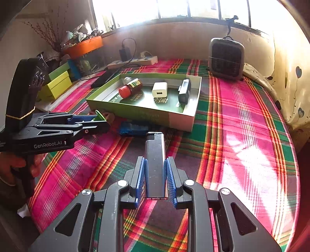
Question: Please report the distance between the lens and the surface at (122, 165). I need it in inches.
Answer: 6.5 in or so.

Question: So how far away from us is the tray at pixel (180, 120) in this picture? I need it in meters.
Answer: 0.176 m from the camera.

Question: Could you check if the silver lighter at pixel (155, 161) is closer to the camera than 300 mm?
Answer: yes

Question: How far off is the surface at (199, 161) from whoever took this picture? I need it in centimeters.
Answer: About 15.0 cm from the camera.

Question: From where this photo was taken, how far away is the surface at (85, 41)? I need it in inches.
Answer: The surface at (85, 41) sits about 16.7 in away.

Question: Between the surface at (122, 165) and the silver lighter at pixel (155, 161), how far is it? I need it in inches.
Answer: Somewhere around 2.7 in.

